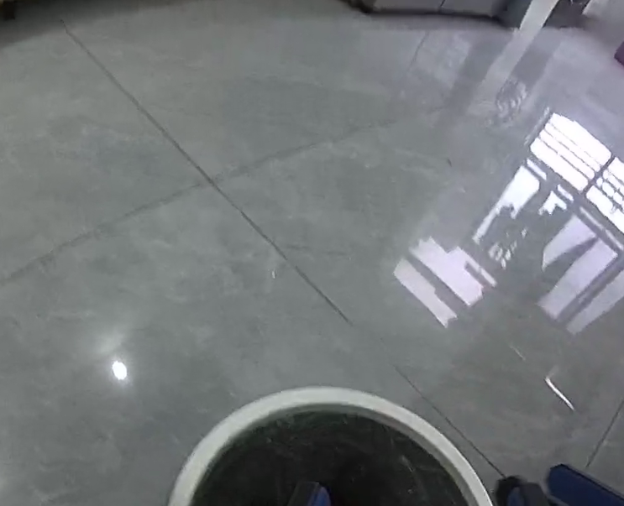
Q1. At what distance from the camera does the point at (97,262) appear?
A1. 73.9 centimeters

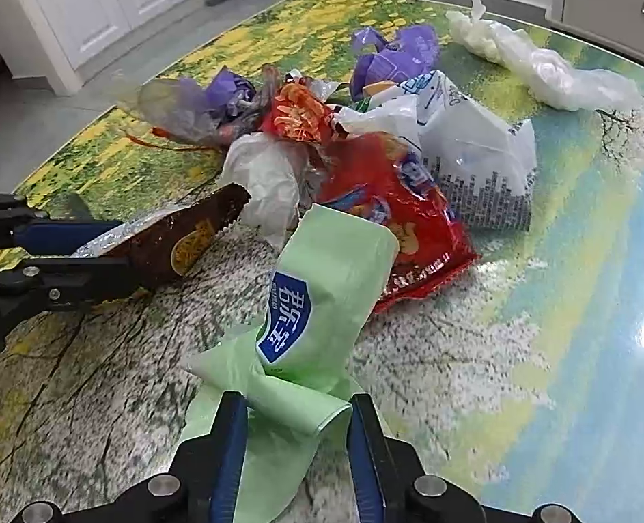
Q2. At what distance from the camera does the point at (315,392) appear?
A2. 11.6 centimeters

